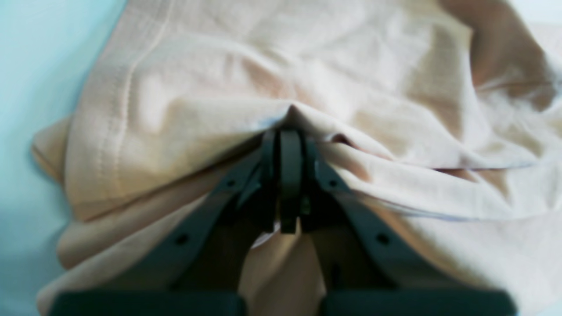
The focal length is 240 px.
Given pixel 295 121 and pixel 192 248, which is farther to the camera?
pixel 295 121

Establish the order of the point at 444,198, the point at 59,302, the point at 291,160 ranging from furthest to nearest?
the point at 444,198
the point at 291,160
the point at 59,302

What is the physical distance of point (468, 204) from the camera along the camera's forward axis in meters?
0.133

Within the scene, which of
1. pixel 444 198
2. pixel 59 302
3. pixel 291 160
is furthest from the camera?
pixel 444 198

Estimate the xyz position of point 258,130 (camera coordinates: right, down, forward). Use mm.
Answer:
(-13, -15, 114)

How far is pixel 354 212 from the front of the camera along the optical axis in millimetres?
70

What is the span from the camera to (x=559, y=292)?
139 mm

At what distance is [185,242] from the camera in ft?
0.201

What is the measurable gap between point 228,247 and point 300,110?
70 millimetres

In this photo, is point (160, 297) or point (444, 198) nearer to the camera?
point (160, 297)

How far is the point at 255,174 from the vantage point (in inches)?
3.58

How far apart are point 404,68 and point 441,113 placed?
34 millimetres

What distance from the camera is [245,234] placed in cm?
8.8

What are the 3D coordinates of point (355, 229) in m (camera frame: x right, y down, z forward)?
(0.019, 0.019, 0.064)

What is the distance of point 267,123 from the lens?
11.4 cm

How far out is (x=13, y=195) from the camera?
0.109 meters

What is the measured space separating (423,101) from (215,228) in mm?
135

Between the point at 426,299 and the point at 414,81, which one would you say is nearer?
the point at 426,299

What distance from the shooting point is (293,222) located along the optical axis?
3.70 inches

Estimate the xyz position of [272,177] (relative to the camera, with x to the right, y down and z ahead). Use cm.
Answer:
(-0.5, 0.6, 9.1)

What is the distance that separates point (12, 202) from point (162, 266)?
11.4 centimetres

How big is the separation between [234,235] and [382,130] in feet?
0.313
